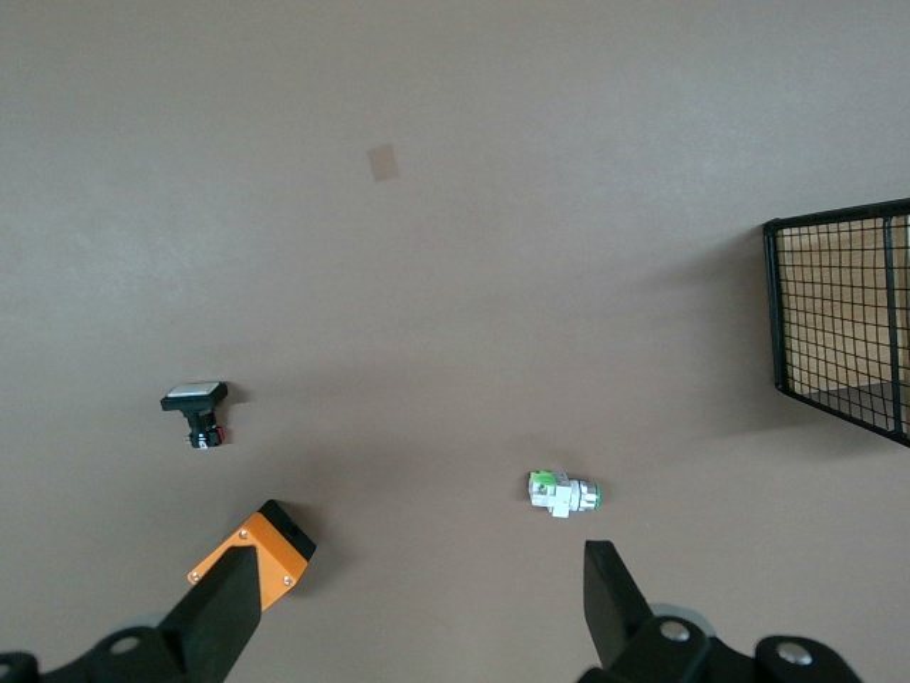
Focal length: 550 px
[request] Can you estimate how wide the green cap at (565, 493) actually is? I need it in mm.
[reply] About 37 millimetres.
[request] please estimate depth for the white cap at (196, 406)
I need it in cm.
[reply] About 50.7 centimetres.
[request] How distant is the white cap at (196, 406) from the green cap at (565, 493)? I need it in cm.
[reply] About 34.8 centimetres.
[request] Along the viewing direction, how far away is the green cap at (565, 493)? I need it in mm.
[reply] About 500 millimetres.
